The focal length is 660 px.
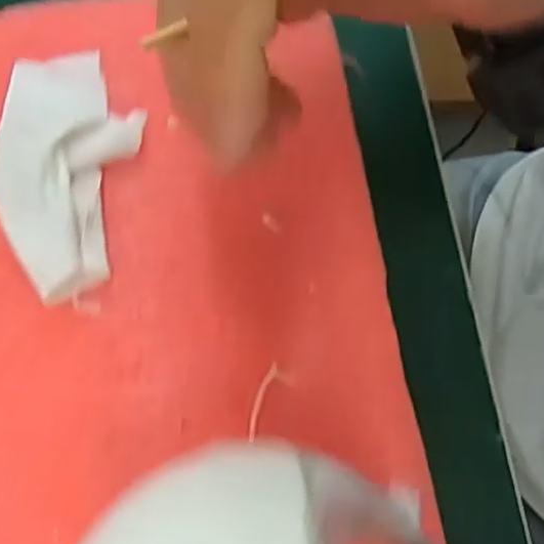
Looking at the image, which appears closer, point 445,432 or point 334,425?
point 334,425

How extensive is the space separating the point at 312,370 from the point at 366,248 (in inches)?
1.83

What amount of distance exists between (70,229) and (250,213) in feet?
0.19

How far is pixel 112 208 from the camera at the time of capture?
219 mm

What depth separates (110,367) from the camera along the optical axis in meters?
0.21

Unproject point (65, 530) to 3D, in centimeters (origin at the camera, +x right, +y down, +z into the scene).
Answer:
(-6.1, 7.6, 19.9)

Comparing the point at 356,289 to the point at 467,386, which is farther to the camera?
the point at 467,386

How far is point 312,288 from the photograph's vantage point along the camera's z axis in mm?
219

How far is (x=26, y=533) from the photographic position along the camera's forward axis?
198 millimetres

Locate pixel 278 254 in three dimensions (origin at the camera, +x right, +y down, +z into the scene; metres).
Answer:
(0.002, -0.006, 0.220)

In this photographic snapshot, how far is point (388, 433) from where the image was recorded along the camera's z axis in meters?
0.21

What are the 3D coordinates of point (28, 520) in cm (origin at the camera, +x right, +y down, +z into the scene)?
(-7.2, 7.4, 20.0)

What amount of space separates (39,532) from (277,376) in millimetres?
83

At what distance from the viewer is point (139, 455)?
206mm

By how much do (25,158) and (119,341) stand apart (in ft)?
0.22

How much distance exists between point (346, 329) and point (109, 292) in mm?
78

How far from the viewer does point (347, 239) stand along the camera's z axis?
225mm

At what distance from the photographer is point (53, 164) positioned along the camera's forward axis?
213 millimetres

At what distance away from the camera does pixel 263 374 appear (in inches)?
8.19

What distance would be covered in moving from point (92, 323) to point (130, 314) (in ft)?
0.04

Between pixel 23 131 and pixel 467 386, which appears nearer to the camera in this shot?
pixel 23 131
